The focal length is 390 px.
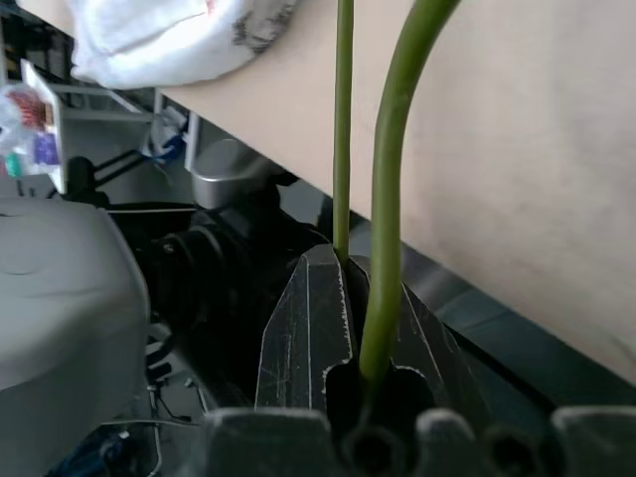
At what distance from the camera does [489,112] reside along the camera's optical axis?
0.111 metres

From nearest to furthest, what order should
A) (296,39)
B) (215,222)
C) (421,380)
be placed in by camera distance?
(421,380) < (296,39) < (215,222)

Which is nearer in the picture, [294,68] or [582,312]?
[582,312]

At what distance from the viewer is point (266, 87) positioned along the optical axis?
179 mm

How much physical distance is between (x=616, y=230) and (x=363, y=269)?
0.218 ft

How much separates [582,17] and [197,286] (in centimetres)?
30.2

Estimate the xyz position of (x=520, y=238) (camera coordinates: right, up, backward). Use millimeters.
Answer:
(59, -1, -113)

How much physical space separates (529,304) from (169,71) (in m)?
0.197

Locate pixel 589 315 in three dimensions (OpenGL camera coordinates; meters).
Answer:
(0.072, -0.021, -0.104)

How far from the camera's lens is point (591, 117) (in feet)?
0.314

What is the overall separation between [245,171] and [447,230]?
0.292 meters

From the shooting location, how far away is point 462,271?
12.6 cm

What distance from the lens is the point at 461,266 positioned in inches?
5.00

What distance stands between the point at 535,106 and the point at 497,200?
1.06 inches

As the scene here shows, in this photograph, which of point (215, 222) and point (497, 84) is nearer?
point (497, 84)

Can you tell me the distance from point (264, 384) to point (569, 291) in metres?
0.089

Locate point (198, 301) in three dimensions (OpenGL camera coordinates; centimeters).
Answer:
(-9.7, -5.5, -33.0)

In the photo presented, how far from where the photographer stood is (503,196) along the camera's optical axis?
114 mm

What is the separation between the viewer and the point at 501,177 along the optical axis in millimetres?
113

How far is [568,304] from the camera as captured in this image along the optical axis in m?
0.106

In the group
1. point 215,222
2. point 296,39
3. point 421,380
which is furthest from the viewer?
point 215,222

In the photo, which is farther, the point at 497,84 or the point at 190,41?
the point at 190,41

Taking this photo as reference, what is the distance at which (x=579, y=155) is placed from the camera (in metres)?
0.098
